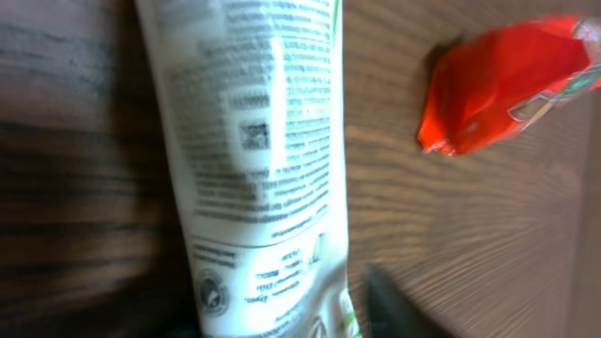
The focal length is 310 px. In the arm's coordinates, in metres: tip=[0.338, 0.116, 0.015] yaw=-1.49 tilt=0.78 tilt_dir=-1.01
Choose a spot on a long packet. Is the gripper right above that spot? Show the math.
Long packet: pixel (247, 54)
Where the gripper would land: (257, 257)
Error right in the picture: about -0.026 m
Error up in the picture: about 0.060 m
Picture right, in the arm's axes = (cos(yaw), sin(yaw)) = (cos(-1.49), sin(-1.49)) = (0.081, -0.997)
Picture up, in the arm's axes = (-sin(yaw), cos(yaw)) = (0.997, 0.081)
Move = error right * picture right + error up * picture up = -0.026 * (0.081, -0.997) + 0.060 * (0.997, 0.081) = (0.058, 0.031) m
New position = tip + move = (0.338, 0.116) + (0.058, 0.031) = (0.396, 0.147) m
Length of the move = sqrt(0.058^2 + 0.031^2) = 0.066 m
Lined up (within 0.02 m)? 0.066 >= 0.02, so no
